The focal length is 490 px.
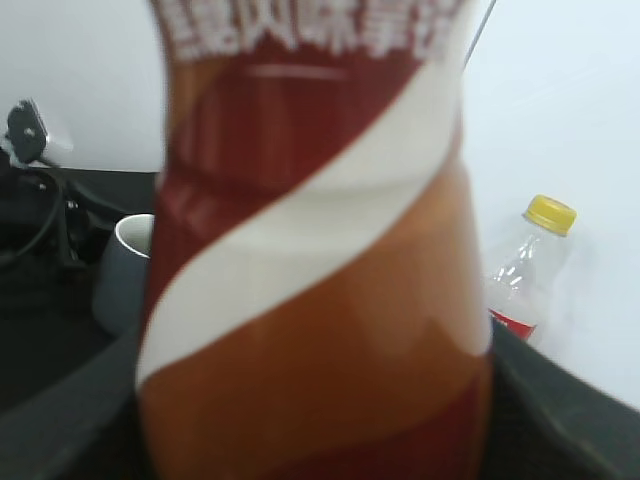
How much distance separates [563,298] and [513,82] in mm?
161

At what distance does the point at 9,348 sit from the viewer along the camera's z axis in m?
0.32

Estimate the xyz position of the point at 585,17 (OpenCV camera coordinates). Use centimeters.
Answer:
(17.8, -13.8, 33.4)

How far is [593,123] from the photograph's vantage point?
0.33m

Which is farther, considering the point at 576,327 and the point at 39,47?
the point at 39,47

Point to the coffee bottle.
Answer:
(309, 260)

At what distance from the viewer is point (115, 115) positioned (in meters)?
0.58

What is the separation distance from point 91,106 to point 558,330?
53.4 centimetres

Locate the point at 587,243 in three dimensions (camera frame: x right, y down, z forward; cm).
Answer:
(18.2, 1.5, 34.0)

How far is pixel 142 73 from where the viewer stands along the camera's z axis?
56.8 centimetres

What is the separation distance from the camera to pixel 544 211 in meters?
0.30

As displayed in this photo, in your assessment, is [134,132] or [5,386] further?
[134,132]

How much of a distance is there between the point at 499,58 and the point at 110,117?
1.443ft

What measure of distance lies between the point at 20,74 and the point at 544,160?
546 mm

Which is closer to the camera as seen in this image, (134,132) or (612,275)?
(612,275)

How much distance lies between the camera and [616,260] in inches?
12.96

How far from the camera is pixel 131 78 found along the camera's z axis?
0.57 m

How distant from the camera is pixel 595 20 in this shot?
0.33m
